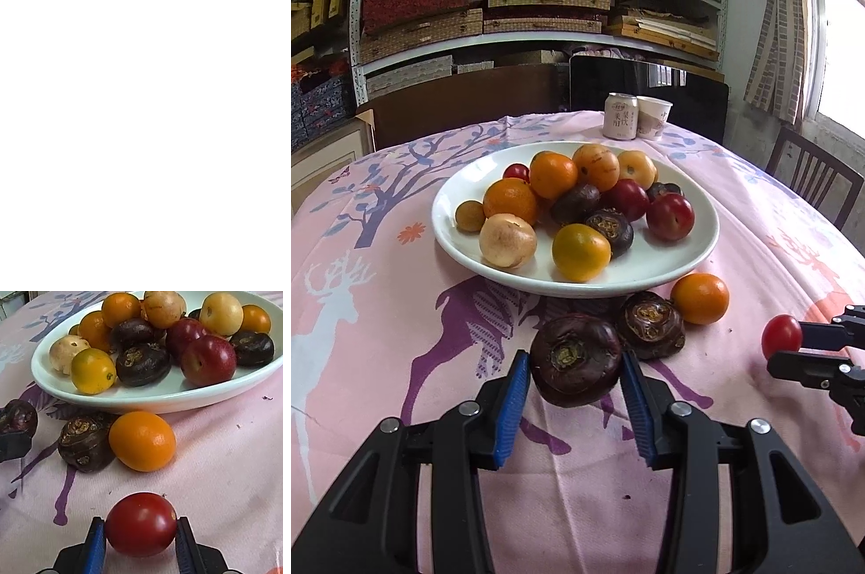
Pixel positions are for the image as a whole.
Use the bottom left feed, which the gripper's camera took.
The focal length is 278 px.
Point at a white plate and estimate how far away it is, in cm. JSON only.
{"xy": [257, 374], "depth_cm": 16.0}
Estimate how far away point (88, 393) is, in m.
0.216
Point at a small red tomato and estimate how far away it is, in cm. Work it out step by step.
Position in the image: (140, 525)
Edges: (105, 524), (176, 524)
Span in the image = 176 − 105 = 71 px
Actual span ≈ 3.0 cm
Depth = focal length × actual span ÷ span in the image = 278 × 3.0 ÷ 71 = 11.7 cm
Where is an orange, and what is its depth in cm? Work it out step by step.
Position in the image: (142, 441)
Edges: (116, 419), (169, 462)
Span in the image = √((169 − 116)² + (462 − 419)²) = 68 px
Actual span ≈ 4.0 cm
Depth = focal length × actual span ÷ span in the image = 278 × 4.0 ÷ 68 = 16.4 cm
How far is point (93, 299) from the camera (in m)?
0.464
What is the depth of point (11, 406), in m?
0.181
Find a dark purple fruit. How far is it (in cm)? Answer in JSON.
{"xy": [18, 419], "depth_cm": 17.5}
